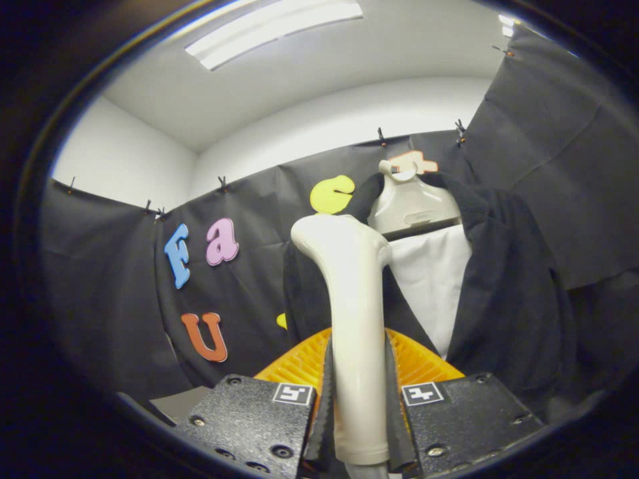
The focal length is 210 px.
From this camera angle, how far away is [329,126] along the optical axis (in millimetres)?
988

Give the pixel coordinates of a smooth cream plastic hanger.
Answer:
(414,206)

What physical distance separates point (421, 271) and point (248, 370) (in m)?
0.905

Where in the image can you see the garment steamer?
(354, 319)

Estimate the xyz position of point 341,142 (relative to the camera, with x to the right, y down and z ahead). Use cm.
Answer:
(8.1, -53.3, 92.3)

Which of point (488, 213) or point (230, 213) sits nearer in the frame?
point (488, 213)

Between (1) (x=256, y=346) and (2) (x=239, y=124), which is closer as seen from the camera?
(1) (x=256, y=346)

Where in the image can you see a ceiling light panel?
[274,30]

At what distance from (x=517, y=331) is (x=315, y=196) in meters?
0.784

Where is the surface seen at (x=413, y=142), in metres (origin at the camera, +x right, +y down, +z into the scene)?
(0.396, -0.510, 0.799)

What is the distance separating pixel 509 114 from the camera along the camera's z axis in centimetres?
32.0

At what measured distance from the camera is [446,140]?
75.6 centimetres

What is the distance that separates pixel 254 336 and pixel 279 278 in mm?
308

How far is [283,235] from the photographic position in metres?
0.826

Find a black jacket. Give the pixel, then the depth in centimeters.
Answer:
(434, 283), 22.7 centimeters

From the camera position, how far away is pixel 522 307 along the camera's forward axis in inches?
6.59

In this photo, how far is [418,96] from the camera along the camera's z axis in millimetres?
893

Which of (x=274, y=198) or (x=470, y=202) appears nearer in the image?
(x=470, y=202)

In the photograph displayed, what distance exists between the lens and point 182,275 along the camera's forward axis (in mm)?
911

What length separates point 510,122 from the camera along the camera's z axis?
13.24 inches

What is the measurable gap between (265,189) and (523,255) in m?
0.924
